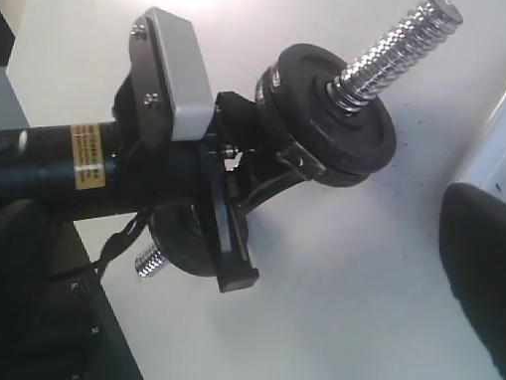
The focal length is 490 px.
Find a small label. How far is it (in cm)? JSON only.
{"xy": [85, 135], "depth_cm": 27.2}
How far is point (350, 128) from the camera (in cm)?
26.0
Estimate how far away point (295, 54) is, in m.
0.276
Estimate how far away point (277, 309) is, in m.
0.386
